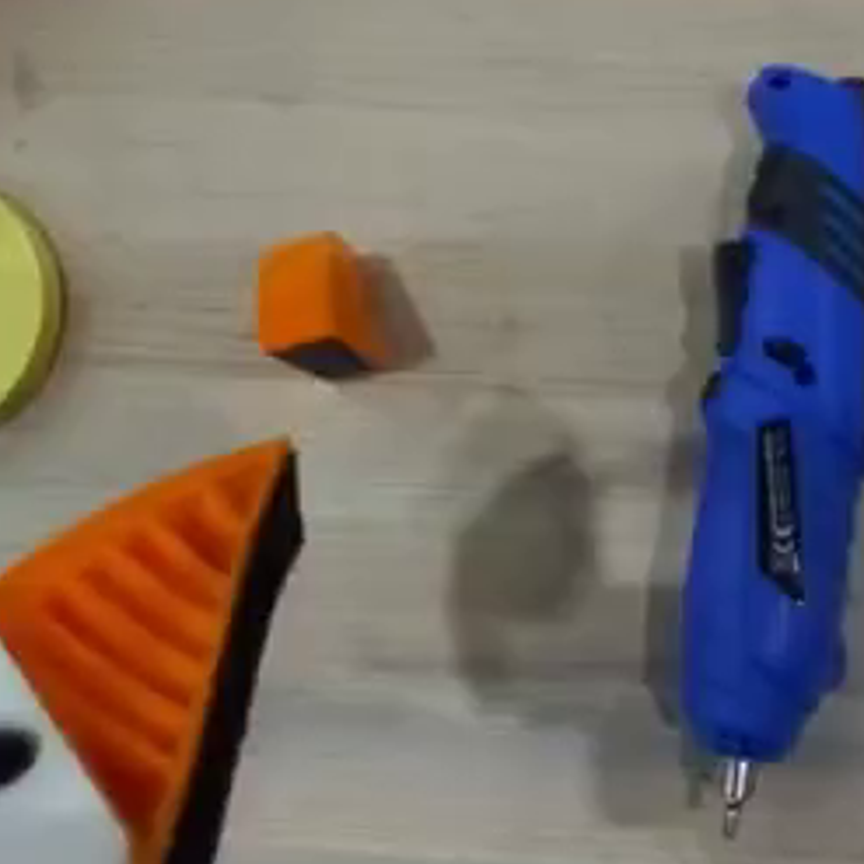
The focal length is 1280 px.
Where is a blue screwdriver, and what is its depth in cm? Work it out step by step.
Position in the image: (806, 267)
Edges: (761, 763), (824, 77)
Span in pixels = sqrt((824 - 761)^2 + (763 - 77)^2) = 689 px
Physical span ≈ 20.7 cm
Distance = focal length * physical span / span in pixels = 1280 * 20.7 / 689 = 38.5 cm
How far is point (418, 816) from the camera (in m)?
0.411
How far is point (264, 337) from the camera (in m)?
0.334
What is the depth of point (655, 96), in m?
0.427
